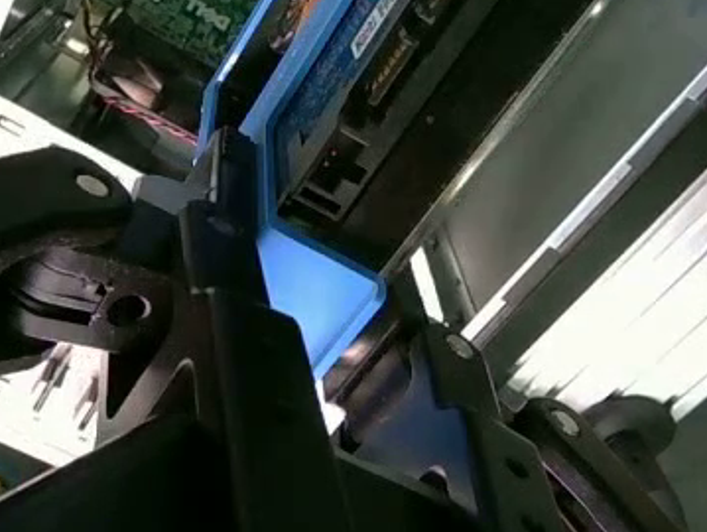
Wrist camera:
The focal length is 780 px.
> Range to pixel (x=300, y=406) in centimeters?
About 8.6 cm
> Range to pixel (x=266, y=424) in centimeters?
About 8.1 cm
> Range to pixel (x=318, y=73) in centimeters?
About 15.0 cm
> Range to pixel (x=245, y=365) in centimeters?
About 8.7 cm
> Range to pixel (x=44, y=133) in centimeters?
About 28.9 cm
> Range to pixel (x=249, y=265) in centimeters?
About 11.3 cm
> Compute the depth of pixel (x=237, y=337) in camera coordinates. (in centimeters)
About 9.0 cm
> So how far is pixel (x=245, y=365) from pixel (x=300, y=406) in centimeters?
About 0.8 cm
